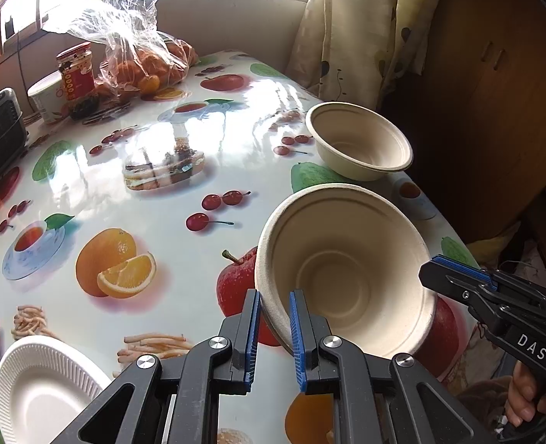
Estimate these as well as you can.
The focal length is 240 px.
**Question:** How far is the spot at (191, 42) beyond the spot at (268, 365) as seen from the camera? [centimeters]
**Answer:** By about 33.8 cm.

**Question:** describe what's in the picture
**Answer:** A black gripper reaches over a table with a fruit-patterned cover, with cream-colored bowl-like containers, a white dish, a jar and a clear bag of round orange items on it.

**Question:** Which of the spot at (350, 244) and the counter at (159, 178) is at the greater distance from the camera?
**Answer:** The counter at (159, 178) is the farther one.

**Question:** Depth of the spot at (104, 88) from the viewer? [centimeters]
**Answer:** About 30.0 cm from the camera.

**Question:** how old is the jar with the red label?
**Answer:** Can't tell from the photo

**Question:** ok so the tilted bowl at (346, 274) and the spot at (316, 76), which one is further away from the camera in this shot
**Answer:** Probably the spot at (316, 76).

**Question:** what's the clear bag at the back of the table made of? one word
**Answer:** Plastic

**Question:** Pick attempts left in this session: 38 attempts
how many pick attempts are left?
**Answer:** 38 attempts

